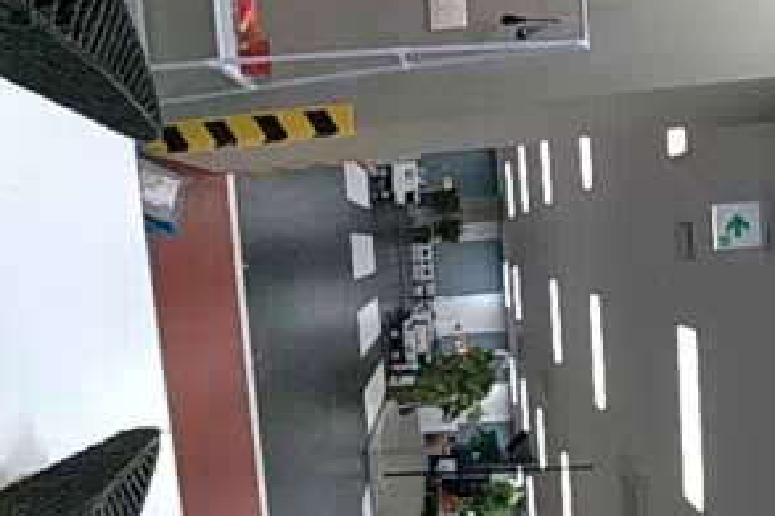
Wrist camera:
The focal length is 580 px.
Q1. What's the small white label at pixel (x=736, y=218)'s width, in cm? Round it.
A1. Probably around 24 cm.

